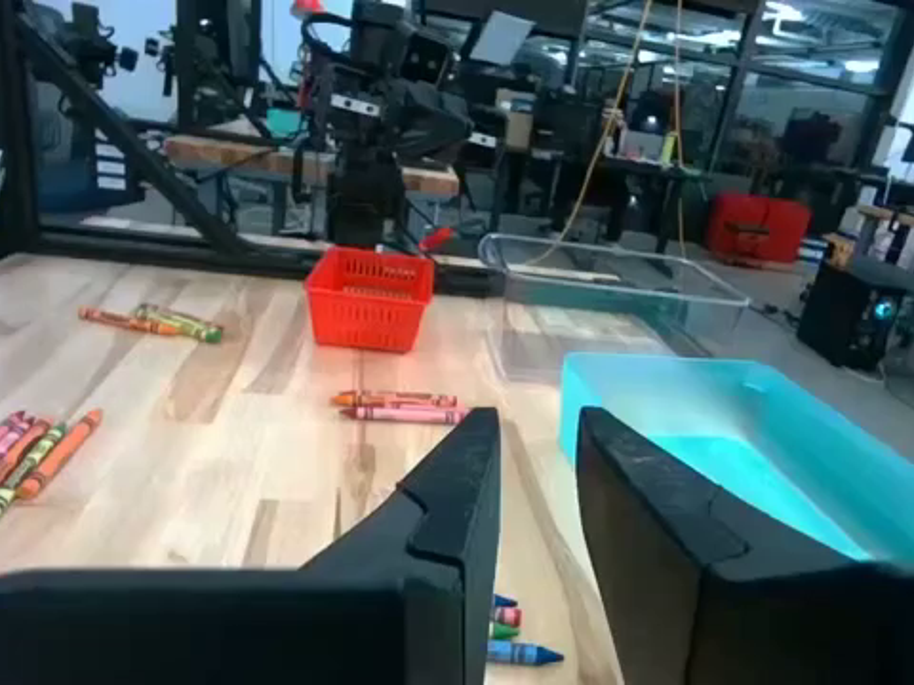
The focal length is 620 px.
Out of reach or not: with a 140 mm straight-line reach from the fingertips, is the red crayon at (408,415) out of reach? Yes or no?

Yes

Taking the pink crayon at (19,421) as the starting point, is the blue crayon at (505,653) up or down in the frame?

Down

With respect to the camera, is the red crayon at (408,415) moved farther or closer when it's brought to the blue crayon at (505,653)?

Closer

Which side of the image would the red crayon at (408,415) move toward on its way to the pink crayon at (19,421), the left or the right?

Left

Relative to the pink crayon at (19,421), tell me if the blue crayon at (505,653) is right or left in the image.

Right

